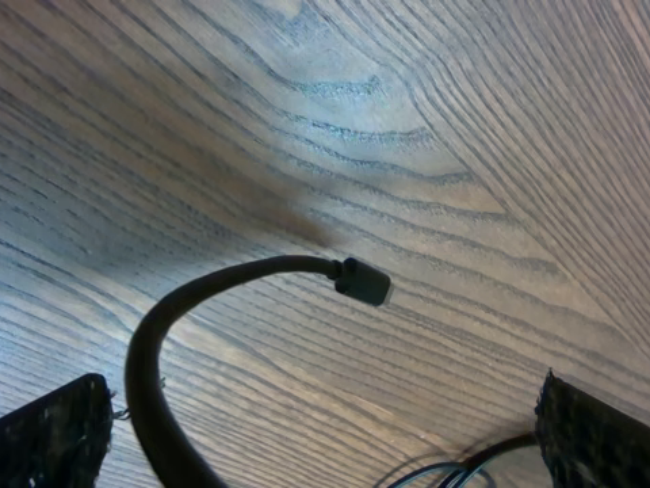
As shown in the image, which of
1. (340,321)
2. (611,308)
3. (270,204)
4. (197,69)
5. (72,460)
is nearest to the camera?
(72,460)

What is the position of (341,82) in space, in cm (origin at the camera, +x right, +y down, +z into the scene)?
(0.6, -6.1, 16.5)

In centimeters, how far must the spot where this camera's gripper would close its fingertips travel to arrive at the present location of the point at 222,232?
9.6

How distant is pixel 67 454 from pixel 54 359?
109mm

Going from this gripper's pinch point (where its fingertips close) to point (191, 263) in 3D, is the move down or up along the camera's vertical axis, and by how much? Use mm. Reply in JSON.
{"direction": "up", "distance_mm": 26}

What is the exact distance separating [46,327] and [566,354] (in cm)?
27.8

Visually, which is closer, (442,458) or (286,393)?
(286,393)

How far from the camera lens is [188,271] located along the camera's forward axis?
0.176 meters

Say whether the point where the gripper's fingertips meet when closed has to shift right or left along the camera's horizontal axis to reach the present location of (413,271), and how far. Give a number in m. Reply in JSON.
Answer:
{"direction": "right", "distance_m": 0.042}

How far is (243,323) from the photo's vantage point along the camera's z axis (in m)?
0.192

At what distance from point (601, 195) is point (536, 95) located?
0.241 feet

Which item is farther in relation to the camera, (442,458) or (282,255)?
(442,458)

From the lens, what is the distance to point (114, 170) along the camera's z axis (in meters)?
0.154

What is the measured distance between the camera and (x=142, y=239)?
0.165 m

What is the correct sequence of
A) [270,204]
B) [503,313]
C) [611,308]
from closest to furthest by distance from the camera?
[270,204] → [503,313] → [611,308]

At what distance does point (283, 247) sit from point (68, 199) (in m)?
0.080

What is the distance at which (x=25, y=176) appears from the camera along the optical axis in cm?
14.6

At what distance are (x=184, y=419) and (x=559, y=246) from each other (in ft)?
0.681

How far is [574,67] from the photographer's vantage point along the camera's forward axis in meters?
0.191

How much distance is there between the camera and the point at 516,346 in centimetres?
25.1

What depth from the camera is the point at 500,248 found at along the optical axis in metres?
0.219

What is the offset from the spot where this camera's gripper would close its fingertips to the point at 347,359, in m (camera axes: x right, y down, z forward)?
(0.011, 0.024, 0.123)

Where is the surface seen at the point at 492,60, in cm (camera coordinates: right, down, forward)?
(6.9, -7.5, 17.9)

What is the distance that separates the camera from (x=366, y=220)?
0.625 ft

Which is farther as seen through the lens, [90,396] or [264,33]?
[264,33]

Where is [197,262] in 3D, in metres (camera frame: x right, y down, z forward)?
(-0.051, 0.007, 0.175)

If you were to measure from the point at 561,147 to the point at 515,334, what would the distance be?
0.106 meters
